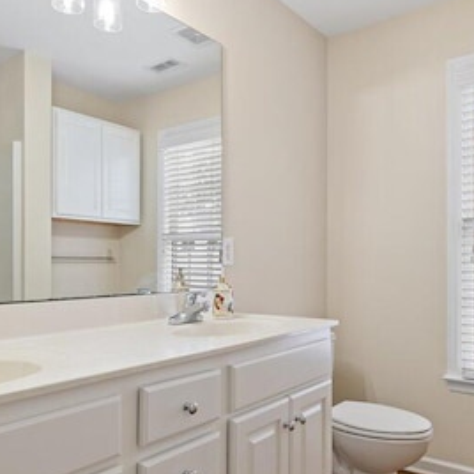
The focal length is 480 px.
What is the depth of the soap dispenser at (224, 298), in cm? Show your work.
Opposite edges: (222, 273), (219, 317)
Physical span ≈ 18.5 cm
Span in pixels = √((222 - 219)² + (317 - 273)²) = 44 px
Distance = focal length · physical span / span in pixels = 480 · 18.5 / 44 = 201.8 cm
